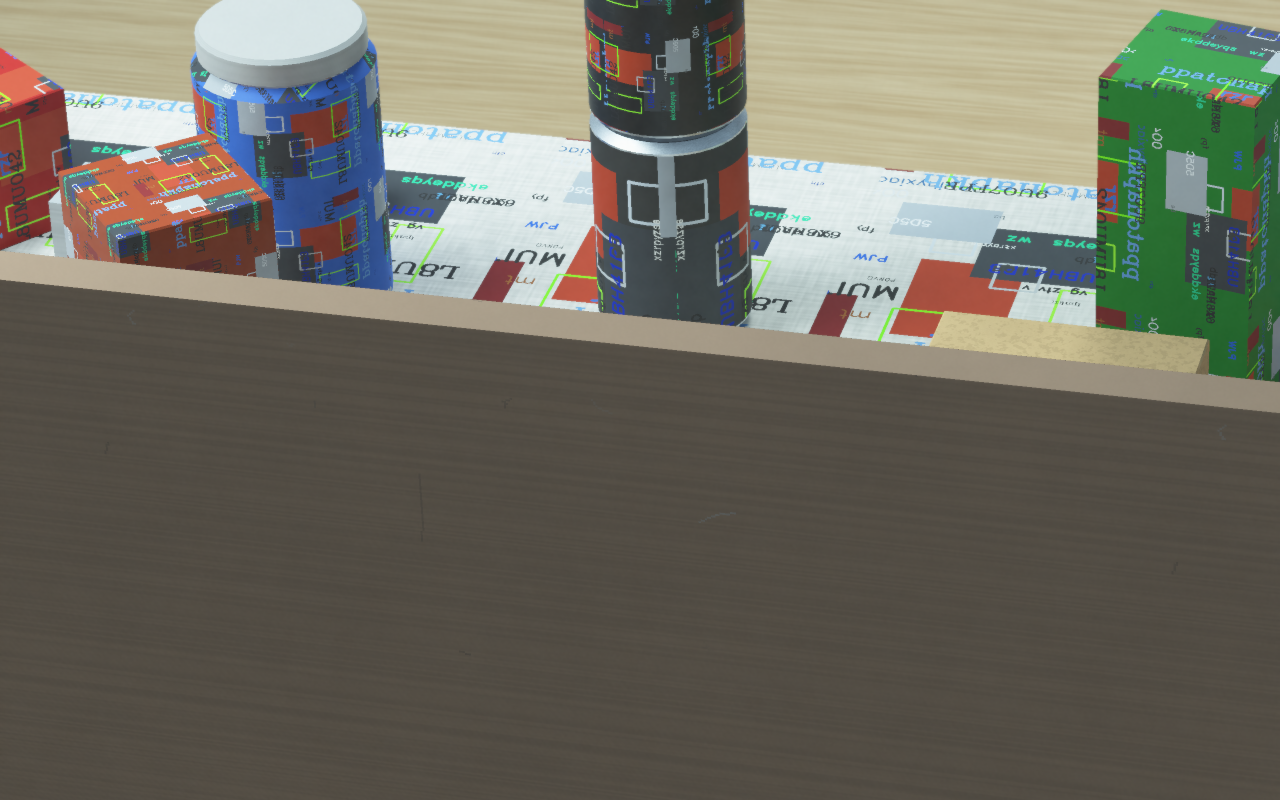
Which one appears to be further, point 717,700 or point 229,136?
point 229,136

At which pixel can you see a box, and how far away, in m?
[1193,190], 2.149 m

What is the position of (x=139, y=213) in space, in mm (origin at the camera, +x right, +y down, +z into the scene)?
(-212, -79, 2062)

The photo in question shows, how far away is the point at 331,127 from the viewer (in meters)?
2.28

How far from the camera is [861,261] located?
2.38 m

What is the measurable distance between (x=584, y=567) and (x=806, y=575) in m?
0.08

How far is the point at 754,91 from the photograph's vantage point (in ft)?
14.67

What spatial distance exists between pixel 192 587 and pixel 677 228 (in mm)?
525

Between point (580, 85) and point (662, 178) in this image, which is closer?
point (662, 178)

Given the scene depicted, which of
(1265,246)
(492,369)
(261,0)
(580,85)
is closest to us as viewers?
(492,369)

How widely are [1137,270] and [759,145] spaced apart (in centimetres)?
220.6

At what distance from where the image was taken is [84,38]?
461.3 centimetres

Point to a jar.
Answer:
(302, 129)

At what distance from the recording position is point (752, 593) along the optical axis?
1.74 meters

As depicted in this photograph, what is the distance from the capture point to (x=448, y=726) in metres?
1.81

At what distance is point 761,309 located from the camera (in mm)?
2342

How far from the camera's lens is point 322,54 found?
89.04 inches

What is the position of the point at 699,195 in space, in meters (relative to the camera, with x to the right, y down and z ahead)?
(0.028, -0.095, 2.270)

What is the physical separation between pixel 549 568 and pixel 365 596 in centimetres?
7.5
